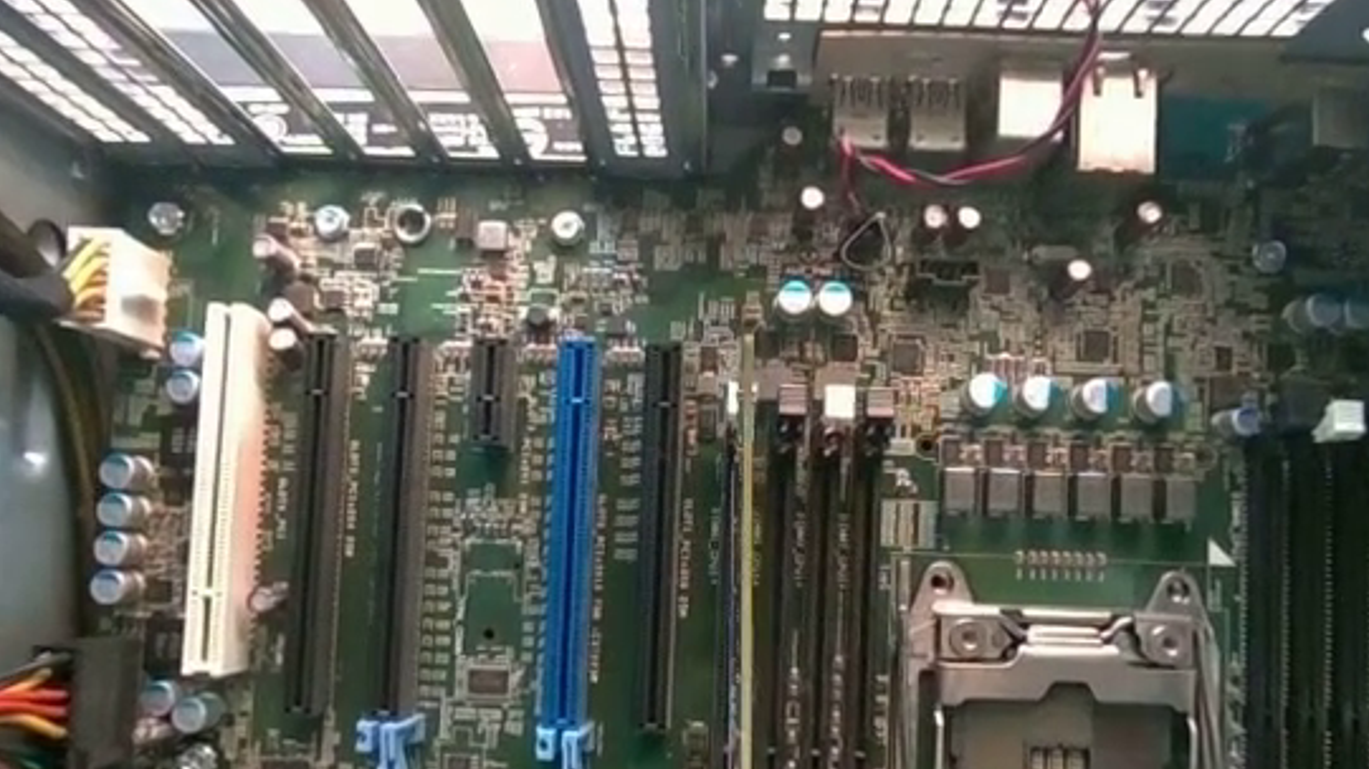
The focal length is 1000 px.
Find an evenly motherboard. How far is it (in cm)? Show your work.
Pixel: (661, 514)
Edges: (115, 625), (1352, 570)
Span in pixels = √((1352 - 115)² + (625 - 570)²) = 1238 px
True span ≈ 29.6 cm
Distance = focal length × true span / span in pixels = 1000 × 29.6 / 1238 = 23.9 cm
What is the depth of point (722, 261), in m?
0.243
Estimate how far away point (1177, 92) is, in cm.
22.6
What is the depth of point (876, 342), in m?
0.241
